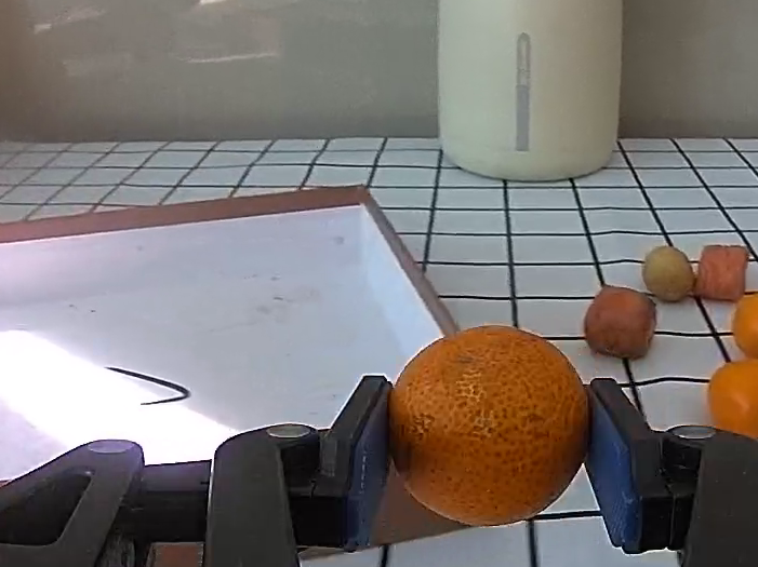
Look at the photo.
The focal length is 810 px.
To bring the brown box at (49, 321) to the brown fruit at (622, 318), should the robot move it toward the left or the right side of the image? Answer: Right.
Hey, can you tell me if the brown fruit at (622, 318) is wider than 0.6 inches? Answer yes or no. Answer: Yes.
